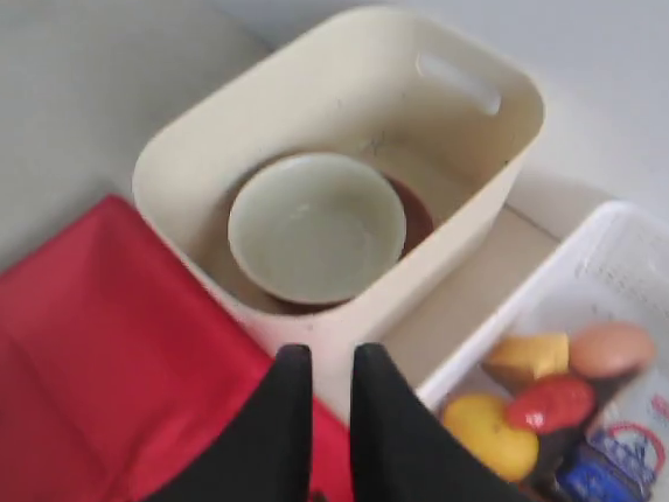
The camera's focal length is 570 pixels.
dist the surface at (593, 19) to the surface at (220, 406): 34 cm
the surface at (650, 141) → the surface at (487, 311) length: 16 cm
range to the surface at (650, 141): 34 cm
